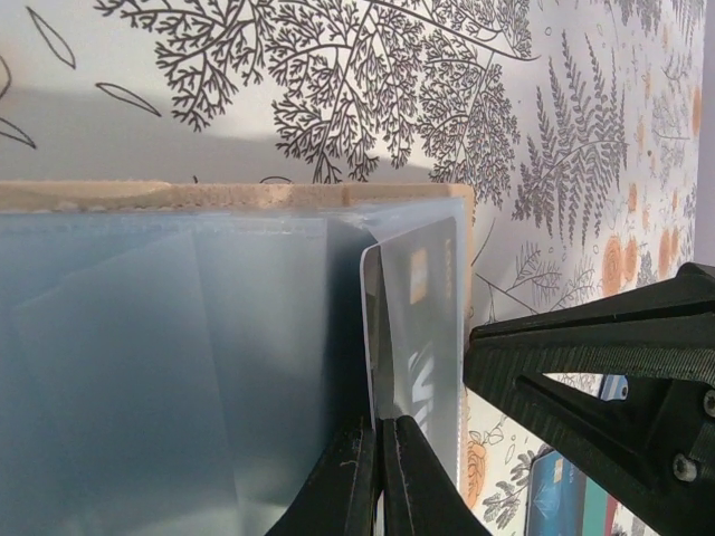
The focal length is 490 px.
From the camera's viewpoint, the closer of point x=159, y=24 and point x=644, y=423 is point x=159, y=24.
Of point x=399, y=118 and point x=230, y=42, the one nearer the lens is point x=230, y=42.
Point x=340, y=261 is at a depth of 9 cm.
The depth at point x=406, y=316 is 10 cm.
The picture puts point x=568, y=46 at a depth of 21 cm.
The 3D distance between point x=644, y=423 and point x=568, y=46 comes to 16 cm.
